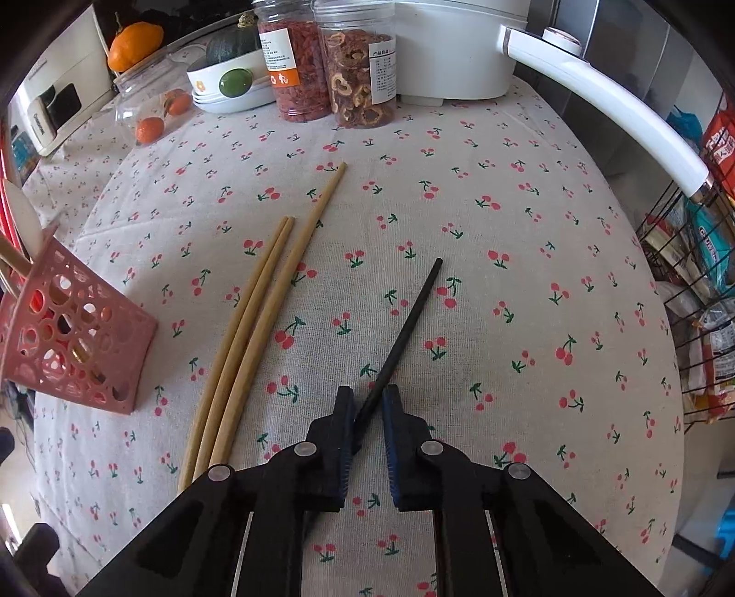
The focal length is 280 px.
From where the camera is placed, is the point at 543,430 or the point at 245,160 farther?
the point at 245,160

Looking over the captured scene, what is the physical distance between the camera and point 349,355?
135 mm

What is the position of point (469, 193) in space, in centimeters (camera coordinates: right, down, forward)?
(6.8, -8.8, 16.9)

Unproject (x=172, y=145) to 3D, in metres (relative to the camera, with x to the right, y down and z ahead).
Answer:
(-0.228, -0.205, 0.218)

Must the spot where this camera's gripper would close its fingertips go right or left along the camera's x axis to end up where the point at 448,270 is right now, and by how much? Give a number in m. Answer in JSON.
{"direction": "right", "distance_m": 0.042}

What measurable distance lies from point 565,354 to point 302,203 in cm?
18.4

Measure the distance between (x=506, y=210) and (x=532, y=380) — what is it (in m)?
0.112

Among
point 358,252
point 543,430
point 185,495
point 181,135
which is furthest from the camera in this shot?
point 181,135

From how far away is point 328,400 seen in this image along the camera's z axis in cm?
12.7

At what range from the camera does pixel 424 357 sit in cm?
13.3

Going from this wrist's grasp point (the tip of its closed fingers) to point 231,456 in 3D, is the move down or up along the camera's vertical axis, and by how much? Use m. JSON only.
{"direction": "down", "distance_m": 0.029}

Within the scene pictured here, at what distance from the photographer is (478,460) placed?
0.113 meters

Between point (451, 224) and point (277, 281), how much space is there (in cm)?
10.8

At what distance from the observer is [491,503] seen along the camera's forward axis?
0.064 meters

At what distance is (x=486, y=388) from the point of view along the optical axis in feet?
0.412

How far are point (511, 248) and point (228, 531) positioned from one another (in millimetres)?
187

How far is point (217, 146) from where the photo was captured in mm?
206

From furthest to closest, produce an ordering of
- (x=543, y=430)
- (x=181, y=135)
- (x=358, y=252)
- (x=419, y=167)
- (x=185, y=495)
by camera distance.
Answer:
1. (x=181, y=135)
2. (x=419, y=167)
3. (x=358, y=252)
4. (x=543, y=430)
5. (x=185, y=495)

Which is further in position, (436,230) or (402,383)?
(436,230)

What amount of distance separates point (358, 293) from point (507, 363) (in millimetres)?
84

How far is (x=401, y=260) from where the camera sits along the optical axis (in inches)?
6.00

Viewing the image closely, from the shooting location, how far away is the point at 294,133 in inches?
7.96

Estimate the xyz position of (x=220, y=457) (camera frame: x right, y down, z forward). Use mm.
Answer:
(-72, 65, 111)

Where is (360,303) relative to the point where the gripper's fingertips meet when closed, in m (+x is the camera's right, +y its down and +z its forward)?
(-0.006, -0.047, 0.015)

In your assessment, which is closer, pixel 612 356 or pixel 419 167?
pixel 612 356

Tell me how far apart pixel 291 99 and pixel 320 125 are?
0.129 ft

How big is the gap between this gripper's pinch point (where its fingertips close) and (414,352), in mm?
31
